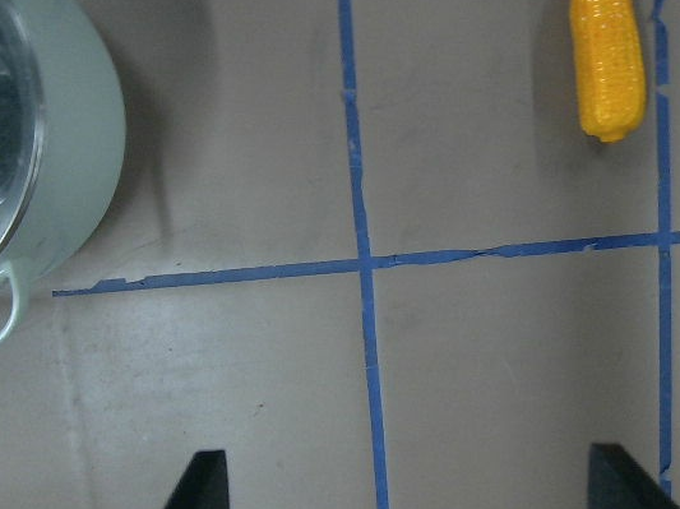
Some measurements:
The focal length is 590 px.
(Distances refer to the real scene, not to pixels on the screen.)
Straight-line distance, pixel 647,419 to pixel 185,33: 477 millimetres.
Pixel 614,70 has a depth from the camera of 399 millimetres.
Of pixel 10,28 and pixel 185,33, the more distant from the viewpoint is pixel 185,33.
